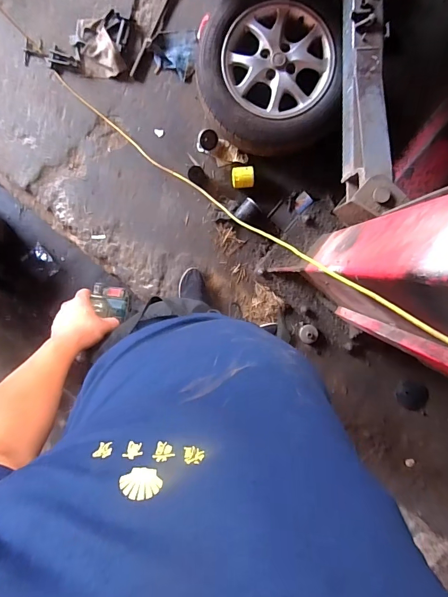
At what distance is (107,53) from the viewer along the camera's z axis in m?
1.43

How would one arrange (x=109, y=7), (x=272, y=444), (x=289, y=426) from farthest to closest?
1. (x=109, y=7)
2. (x=289, y=426)
3. (x=272, y=444)

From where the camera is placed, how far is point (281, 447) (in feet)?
0.91

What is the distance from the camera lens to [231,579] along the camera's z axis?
182 mm

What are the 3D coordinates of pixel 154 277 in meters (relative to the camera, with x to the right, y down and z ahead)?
(-0.282, -0.087, 1.534)

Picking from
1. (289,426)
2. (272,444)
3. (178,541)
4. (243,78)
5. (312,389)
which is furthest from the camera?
(243,78)

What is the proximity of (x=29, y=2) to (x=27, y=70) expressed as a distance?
9.90 inches

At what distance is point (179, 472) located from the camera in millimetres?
233

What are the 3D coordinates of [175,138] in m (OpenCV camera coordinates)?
(-0.188, -0.629, 1.477)

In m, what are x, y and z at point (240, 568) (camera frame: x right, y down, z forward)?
(0.008, 0.134, 0.187)

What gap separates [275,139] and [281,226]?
322 millimetres

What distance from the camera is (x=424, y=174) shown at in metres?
1.42

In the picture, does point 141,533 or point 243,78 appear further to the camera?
point 243,78

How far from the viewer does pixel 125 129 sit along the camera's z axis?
148.5cm

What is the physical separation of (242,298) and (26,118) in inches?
44.36

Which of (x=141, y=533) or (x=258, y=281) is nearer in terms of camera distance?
(x=141, y=533)

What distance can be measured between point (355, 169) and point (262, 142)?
1.310 ft

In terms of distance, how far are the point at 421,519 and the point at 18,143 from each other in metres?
2.27

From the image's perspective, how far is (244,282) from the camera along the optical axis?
60.37 inches

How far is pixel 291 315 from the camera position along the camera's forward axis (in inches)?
60.51

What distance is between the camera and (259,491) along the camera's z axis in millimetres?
232

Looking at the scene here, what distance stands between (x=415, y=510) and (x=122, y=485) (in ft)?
5.90

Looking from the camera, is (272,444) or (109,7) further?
(109,7)
